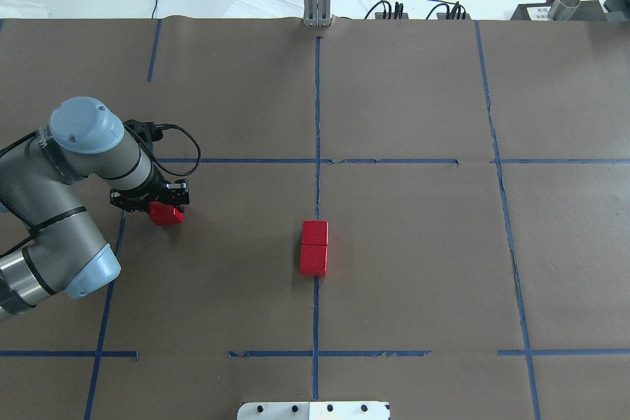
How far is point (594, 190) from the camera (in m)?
0.877
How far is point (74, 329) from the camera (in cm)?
76.4
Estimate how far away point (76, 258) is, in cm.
54.1
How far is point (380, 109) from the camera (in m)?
0.946
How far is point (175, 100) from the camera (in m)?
0.945
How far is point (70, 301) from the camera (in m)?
0.789
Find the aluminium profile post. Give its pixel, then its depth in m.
(317, 13), 0.992 m
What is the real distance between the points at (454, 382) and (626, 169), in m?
0.606
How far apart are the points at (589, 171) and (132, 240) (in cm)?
98.2
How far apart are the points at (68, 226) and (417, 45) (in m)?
0.855
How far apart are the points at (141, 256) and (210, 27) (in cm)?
59.5
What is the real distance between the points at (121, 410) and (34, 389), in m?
0.166
